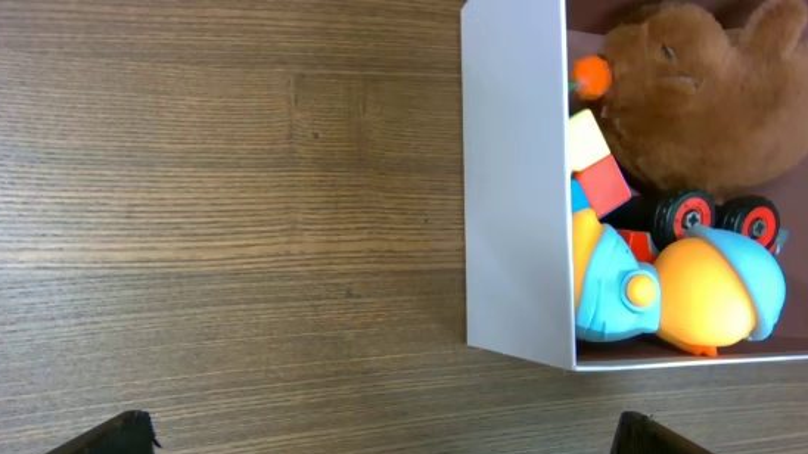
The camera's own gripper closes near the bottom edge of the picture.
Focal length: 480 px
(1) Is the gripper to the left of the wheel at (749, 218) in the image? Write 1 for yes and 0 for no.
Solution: 1
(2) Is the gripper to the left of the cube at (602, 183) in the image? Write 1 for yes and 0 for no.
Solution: 1
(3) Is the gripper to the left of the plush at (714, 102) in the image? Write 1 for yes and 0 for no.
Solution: 1
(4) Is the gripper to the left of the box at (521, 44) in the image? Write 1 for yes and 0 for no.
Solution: 1
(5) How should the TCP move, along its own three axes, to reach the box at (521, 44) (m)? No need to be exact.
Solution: right 0.06, up 0.07, forward 0.16
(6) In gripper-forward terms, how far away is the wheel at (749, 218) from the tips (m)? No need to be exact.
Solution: 0.15
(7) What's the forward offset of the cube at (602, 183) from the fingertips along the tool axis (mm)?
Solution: 153
